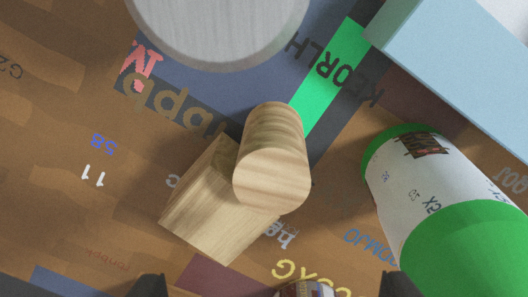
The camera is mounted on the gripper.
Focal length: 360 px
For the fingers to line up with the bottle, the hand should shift 0.078 meters right.
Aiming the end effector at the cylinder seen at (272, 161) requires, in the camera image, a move up.
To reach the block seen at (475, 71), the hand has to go right.
